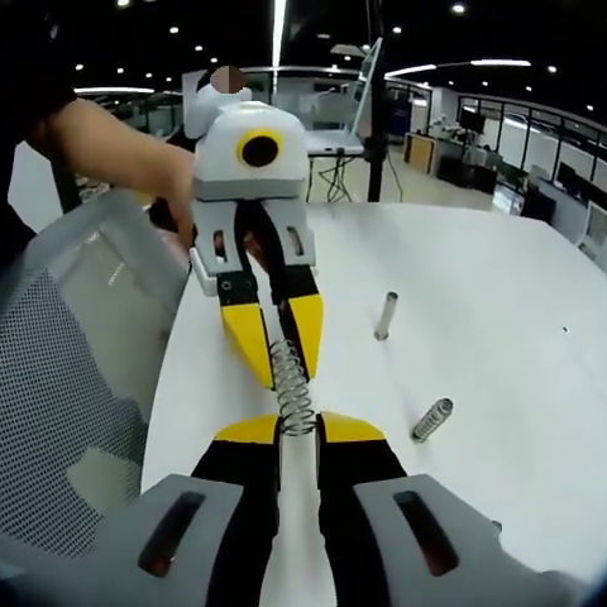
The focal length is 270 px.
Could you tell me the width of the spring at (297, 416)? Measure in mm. 16 mm
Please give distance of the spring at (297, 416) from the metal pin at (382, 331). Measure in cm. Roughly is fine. 18 cm
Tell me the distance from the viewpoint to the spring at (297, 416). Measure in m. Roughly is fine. 0.12 m
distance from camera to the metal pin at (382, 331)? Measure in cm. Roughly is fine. 27 cm
